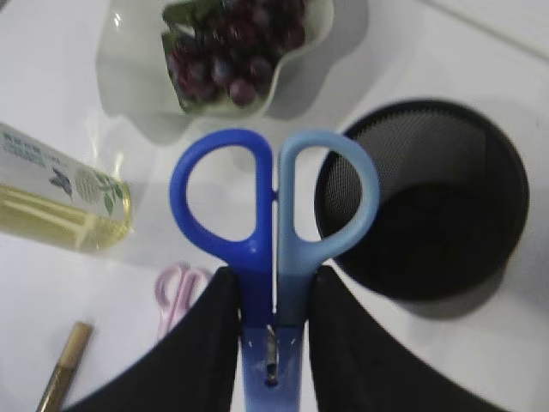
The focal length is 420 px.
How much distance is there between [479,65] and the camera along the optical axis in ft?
0.936

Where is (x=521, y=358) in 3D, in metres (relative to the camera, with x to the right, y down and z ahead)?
(0.130, 0.089, 0.224)

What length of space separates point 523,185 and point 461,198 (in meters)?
0.088

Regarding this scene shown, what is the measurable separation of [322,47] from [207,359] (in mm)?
312

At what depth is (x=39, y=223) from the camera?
1.016 feet

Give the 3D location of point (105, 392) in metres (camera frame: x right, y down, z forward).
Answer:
(-0.026, 0.031, 0.065)

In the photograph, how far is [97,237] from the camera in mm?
355

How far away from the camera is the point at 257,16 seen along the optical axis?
10.97 inches

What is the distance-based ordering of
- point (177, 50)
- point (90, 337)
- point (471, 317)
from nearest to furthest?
point (471, 317) < point (177, 50) < point (90, 337)

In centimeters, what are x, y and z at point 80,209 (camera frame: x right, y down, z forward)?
(-15.0, 1.5, 32.4)

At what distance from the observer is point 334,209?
0.665 feet

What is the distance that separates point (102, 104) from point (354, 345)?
331mm

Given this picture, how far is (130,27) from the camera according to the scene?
0.396 metres

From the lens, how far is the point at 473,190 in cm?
23.7

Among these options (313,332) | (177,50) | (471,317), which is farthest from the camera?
(177,50)

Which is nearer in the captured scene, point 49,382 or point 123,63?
point 49,382

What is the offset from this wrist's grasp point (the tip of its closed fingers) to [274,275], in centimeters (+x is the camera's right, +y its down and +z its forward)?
(0.1, -0.2, -0.7)

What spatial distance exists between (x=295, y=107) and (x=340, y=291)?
0.255 meters

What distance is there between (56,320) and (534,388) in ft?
1.186

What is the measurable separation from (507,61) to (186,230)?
0.261 meters

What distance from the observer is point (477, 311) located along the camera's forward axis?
0.240 metres

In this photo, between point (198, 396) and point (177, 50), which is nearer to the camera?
point (198, 396)

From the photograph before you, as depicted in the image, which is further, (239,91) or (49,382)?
(49,382)

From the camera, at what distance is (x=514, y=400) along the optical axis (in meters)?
0.219

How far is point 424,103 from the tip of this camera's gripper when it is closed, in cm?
10.4

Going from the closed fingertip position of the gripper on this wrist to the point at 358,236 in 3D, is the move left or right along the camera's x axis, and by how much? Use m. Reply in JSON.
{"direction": "right", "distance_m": 0.023}

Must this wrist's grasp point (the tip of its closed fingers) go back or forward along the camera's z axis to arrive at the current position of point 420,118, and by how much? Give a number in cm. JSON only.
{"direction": "forward", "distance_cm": 6.4}
